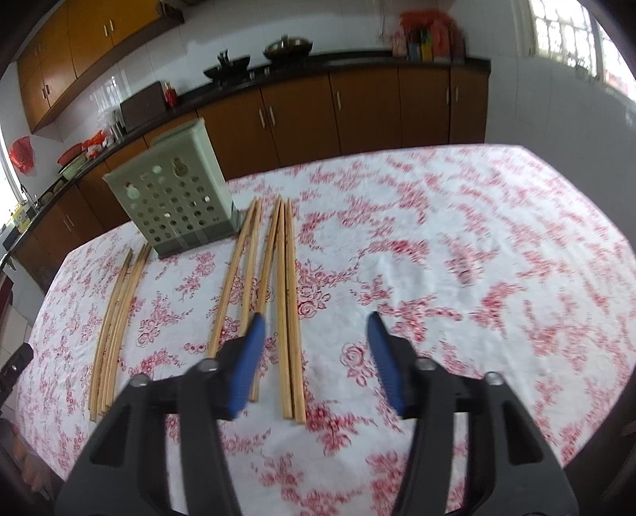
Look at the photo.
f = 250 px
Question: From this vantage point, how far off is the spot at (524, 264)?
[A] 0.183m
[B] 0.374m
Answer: [A] 0.183m

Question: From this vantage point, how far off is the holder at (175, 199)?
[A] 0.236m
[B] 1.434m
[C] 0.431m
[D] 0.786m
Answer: [A] 0.236m

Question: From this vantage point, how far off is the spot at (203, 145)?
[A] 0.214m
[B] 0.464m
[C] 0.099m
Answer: [A] 0.214m

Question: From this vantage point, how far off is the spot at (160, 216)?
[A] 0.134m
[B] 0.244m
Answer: [B] 0.244m

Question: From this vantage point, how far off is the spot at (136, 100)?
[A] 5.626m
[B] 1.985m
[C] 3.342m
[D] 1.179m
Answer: [D] 1.179m

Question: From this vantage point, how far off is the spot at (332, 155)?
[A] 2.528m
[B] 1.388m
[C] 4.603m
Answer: [B] 1.388m

